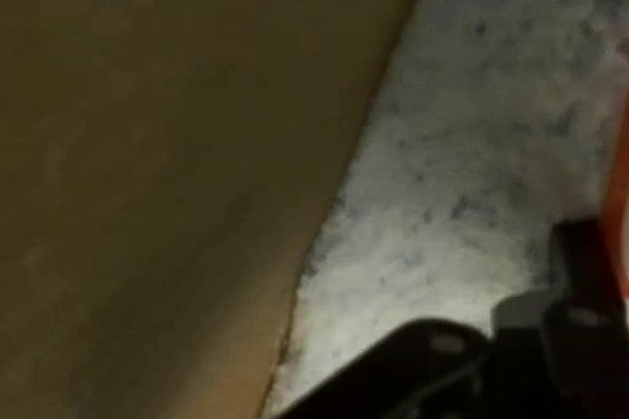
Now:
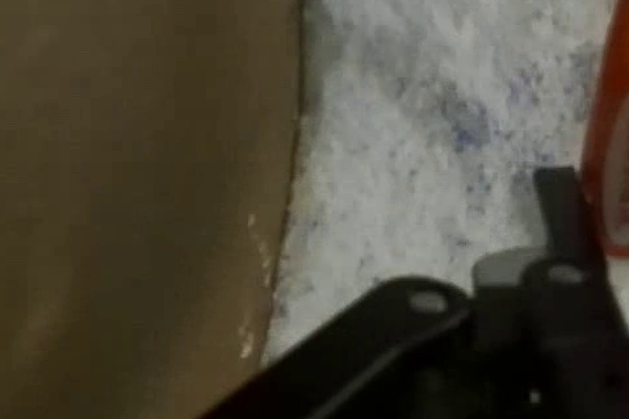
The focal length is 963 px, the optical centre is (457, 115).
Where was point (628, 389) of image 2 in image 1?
on the gripper
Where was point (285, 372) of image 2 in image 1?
on the gripper
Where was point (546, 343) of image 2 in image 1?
on the gripper
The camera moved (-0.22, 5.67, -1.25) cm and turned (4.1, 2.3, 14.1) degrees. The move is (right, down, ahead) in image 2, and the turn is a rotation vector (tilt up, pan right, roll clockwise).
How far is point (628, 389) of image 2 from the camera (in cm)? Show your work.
Match in image 1: it moves with the camera, so can't triangulate
Depth by eye ~ 9.6 cm
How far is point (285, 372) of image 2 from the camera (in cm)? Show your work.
Match in image 1: it moves with the camera, so can't triangulate
Depth by eye ~ 10.5 cm
